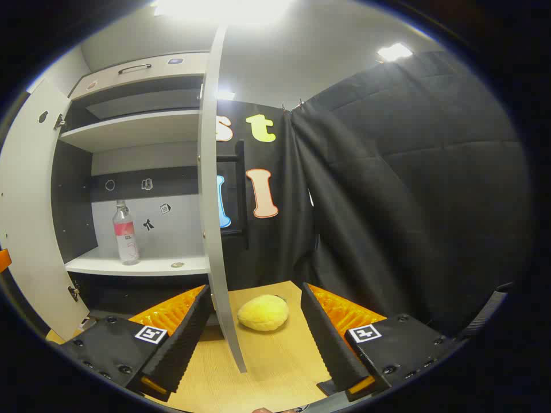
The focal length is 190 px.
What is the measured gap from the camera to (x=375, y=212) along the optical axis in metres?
0.751

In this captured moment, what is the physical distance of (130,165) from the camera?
0.490m

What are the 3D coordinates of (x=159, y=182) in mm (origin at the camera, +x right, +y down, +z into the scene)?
(-441, -107, 595)

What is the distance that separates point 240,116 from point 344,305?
124.5cm

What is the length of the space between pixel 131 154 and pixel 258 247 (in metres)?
0.766

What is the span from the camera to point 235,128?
1015 mm

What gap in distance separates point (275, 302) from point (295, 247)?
51.5 centimetres

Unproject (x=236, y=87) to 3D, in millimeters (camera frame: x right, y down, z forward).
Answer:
(-511, -1975, 2095)

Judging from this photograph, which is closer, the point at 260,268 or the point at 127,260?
the point at 127,260

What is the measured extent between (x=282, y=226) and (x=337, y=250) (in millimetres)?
347

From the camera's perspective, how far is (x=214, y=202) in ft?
0.533

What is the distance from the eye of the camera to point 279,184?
42.63 inches

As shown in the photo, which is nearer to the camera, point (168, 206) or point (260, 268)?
point (168, 206)

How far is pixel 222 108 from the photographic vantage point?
100.1 cm

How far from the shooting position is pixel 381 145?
2.312 feet

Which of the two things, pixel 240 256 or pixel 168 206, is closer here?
pixel 168 206

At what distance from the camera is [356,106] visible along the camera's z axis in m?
0.795

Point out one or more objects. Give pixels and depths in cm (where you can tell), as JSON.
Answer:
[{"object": "bottle", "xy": [125, 232], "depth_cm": 33.5}, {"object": "wooden table", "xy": [278, 355]}]
